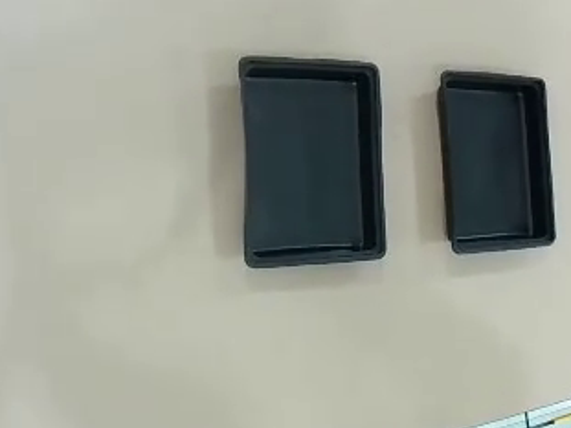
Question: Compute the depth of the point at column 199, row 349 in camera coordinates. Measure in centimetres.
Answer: 60.4

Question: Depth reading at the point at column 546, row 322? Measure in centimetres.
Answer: 72.6

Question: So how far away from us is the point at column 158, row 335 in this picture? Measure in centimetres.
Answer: 59.2

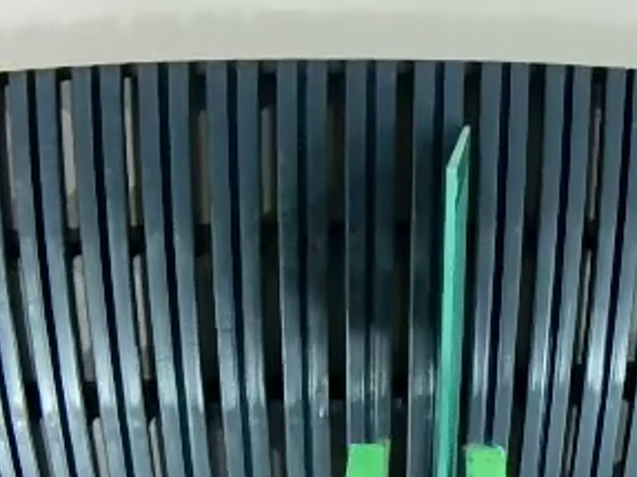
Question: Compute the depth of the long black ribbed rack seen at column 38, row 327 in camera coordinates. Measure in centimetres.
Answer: 19.2

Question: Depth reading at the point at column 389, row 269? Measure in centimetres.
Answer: 19.2

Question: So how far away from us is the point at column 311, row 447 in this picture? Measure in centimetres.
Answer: 20.5

